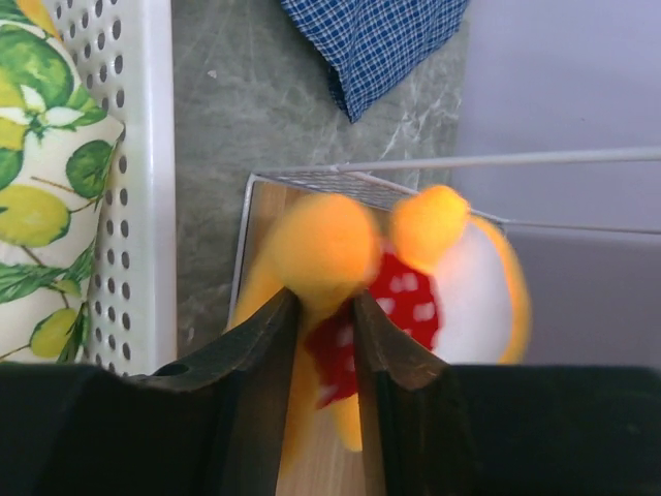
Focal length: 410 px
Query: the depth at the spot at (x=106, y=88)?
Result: Approximately 14.1 cm.
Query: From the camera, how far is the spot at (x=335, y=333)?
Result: Somewhere near 14.9 cm.
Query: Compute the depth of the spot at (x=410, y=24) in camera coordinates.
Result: Approximately 27.2 cm.
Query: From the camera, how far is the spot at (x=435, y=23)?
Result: Approximately 28.7 cm.
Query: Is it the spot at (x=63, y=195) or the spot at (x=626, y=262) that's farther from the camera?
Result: the spot at (x=626, y=262)
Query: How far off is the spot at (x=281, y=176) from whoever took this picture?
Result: Maybe 25.9 cm.
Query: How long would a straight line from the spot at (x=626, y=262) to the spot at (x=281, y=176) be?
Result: Estimated: 29.6 cm.
